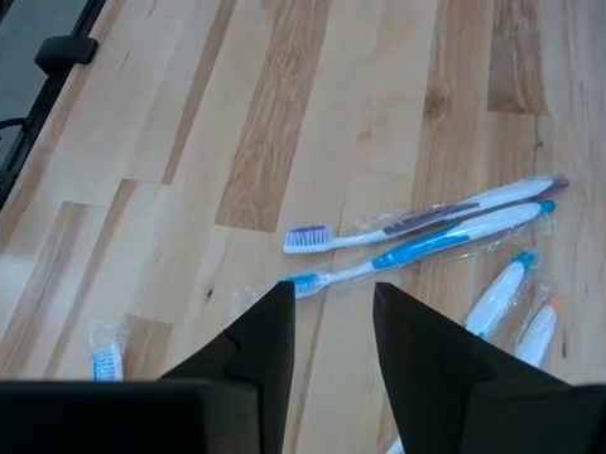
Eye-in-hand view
Estimate how far from the lens pixel [434, 231] is. (Unit: m)
0.265
How far is it from pixel [102, 140] over to pixel [280, 289] (m)?
0.303
What's the straight distance from pixel [135, 206] over to pixel [434, 231] (m)?
0.218
